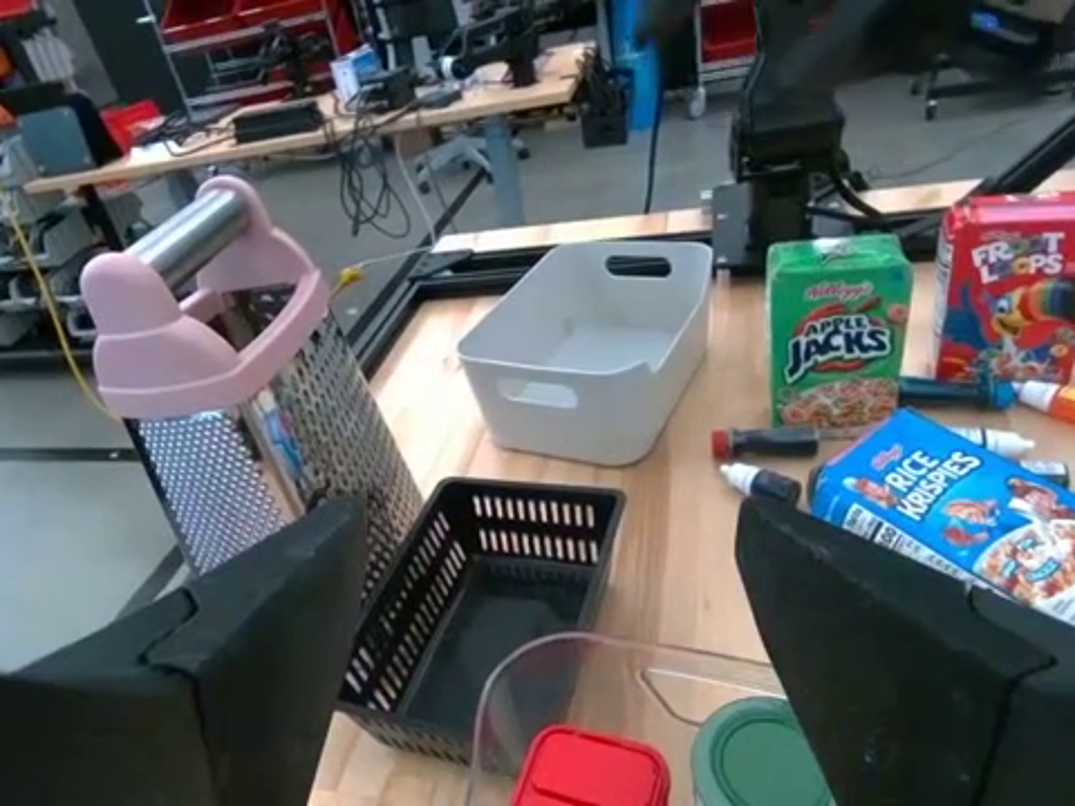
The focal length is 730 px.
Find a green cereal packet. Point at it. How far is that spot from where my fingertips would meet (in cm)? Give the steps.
Where the fingertips would meet: at (559, 536), depth ≈ 11.0 cm
Green cereal packet: at (840, 278), depth ≈ 41.5 cm
Forward = object depth - fingertip depth = 41.5 - 11.0 = 30.5 cm
Right of the fingertips ≈ 19.1 cm
Down from the fingertips ≈ -9.5 cm
Straight-line distance = √(forward² + right² + down²) = √(30.5² + 19.1² + (-9.5)²) = 37.2 cm
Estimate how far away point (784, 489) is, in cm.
42.5
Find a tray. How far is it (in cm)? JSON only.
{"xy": [493, 583], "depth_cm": 42.9}
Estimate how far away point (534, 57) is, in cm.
202.4
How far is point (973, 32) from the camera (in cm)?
26.6
